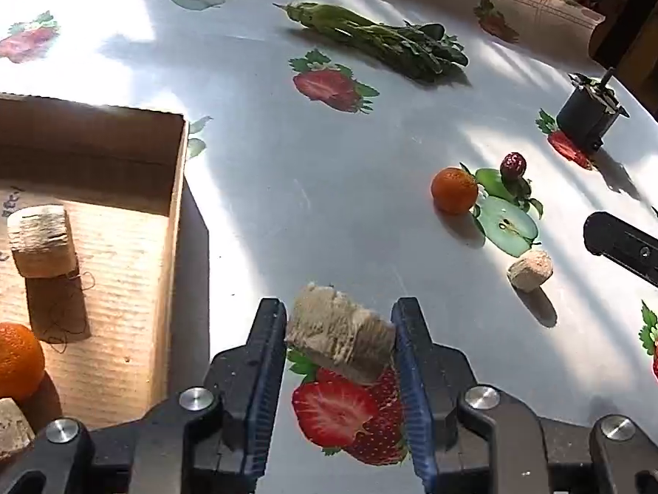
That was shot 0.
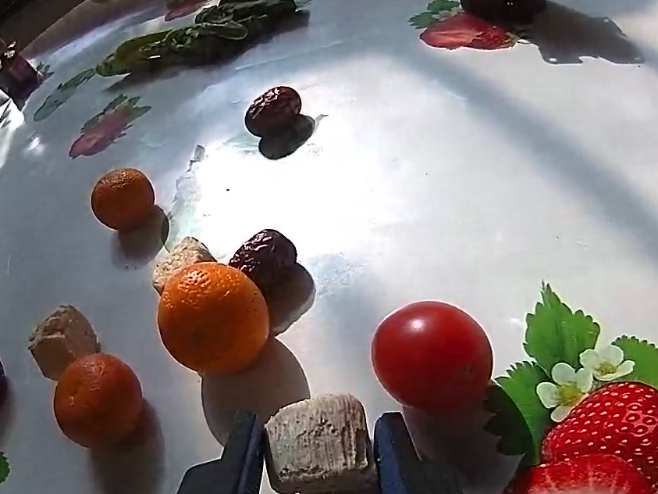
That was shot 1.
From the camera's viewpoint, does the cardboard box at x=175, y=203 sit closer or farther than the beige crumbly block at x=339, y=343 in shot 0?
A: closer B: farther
B
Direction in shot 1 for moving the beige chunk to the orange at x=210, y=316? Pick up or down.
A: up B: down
A
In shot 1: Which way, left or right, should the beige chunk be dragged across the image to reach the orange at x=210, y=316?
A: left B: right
A
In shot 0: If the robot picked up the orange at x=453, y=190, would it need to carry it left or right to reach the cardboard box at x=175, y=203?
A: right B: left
B
